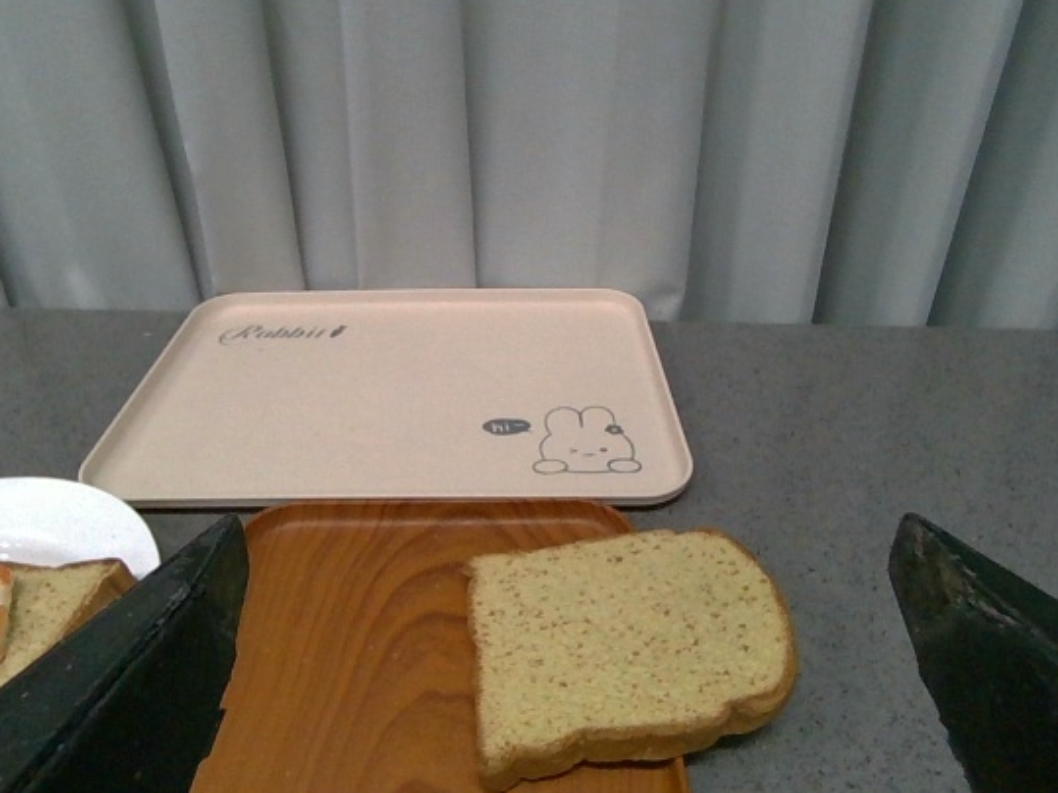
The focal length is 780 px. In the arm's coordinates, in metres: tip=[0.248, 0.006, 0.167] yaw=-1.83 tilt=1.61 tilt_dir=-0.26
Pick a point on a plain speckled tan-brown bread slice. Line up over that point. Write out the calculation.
Plain speckled tan-brown bread slice: at (625, 646)
Spot straight below the gripper: below the image
Gap right in the image ≈ 0.043 m
Gap up in the image ≈ 0.168 m
Image right, in the arm's axes = (cos(yaw), sin(yaw)) = (cos(-1.83), sin(-1.83)) = (-0.256, -0.967)
Image up, in the arm's axes = (-sin(yaw), cos(yaw)) = (0.967, -0.256)
Move = gap right * image right + gap up * image up = 0.043 * (-0.256, -0.967) + 0.168 * (0.967, -0.256) = (0.151, -0.085) m
Goal = tip + move = (0.248, 0.006) + (0.151, -0.085) = (0.399, -0.079) m
Distance to move = sqrt(0.151^2 + (-0.085)^2) = 0.173 m
Lined up to begin with (within 0.02 m)? 0.173 >= 0.02, so no
